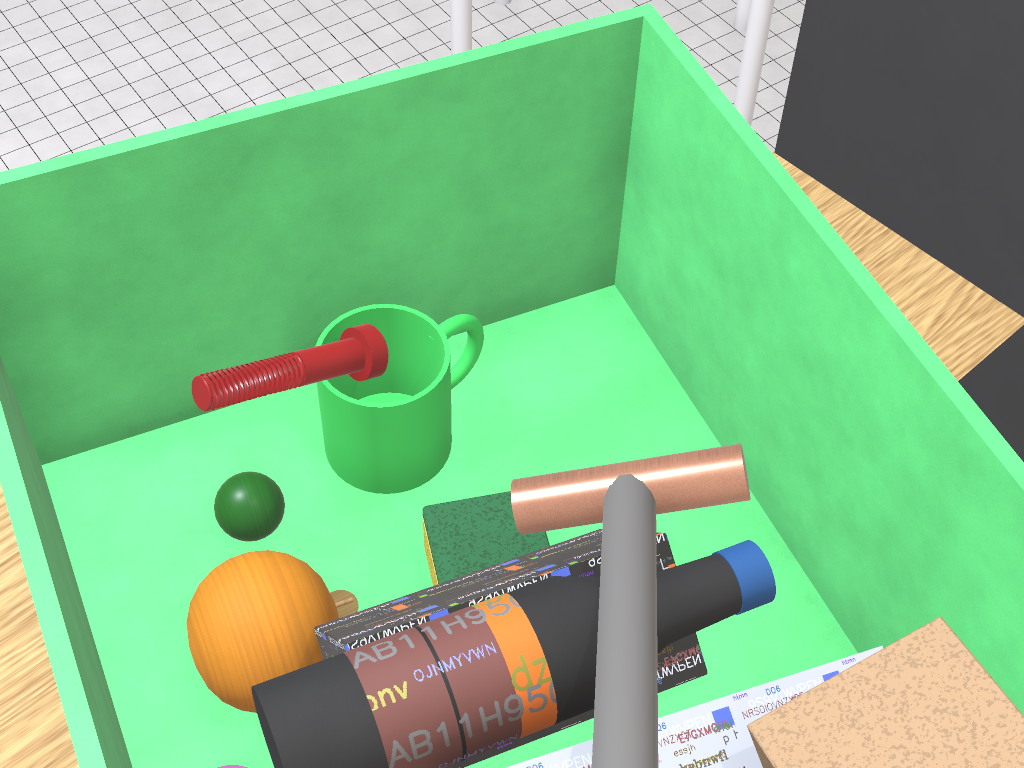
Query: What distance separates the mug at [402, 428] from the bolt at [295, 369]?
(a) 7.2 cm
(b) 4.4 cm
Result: (a)
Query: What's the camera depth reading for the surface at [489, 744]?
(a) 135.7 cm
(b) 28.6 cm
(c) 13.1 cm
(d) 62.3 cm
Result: (d)
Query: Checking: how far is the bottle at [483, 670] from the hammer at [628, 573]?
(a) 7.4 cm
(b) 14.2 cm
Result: (a)
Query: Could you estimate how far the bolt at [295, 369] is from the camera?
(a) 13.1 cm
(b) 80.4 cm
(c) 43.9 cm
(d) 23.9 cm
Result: (b)
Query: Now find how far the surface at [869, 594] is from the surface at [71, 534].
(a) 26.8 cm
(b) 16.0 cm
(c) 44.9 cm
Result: (c)
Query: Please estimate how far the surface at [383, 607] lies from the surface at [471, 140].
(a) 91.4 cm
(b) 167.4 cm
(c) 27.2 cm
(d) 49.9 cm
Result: (c)
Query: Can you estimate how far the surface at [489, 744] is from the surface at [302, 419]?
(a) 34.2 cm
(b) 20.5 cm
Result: (a)
